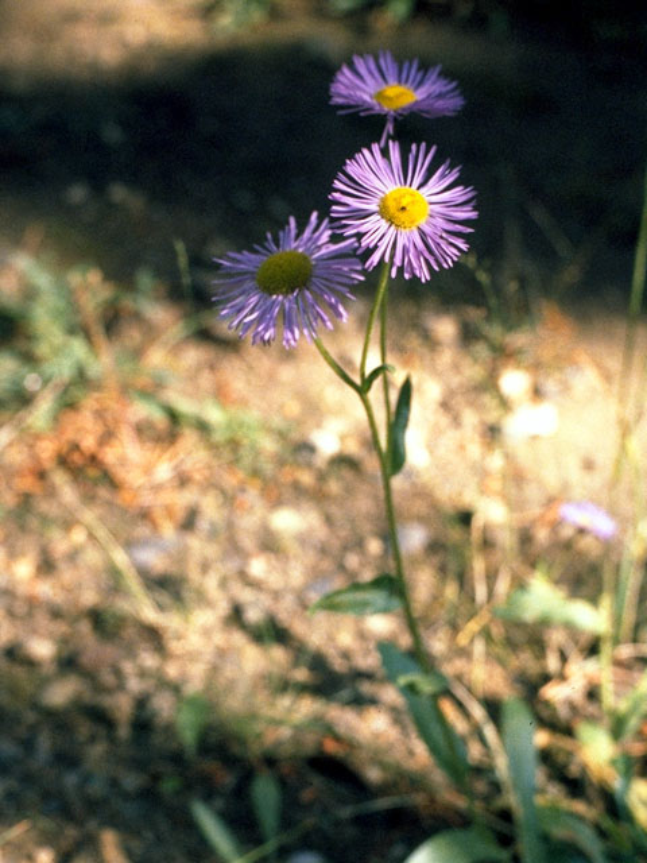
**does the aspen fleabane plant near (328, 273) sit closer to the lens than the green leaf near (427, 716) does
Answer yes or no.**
yes

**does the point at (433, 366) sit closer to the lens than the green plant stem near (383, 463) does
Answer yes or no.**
no

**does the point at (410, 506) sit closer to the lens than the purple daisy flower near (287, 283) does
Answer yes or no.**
no

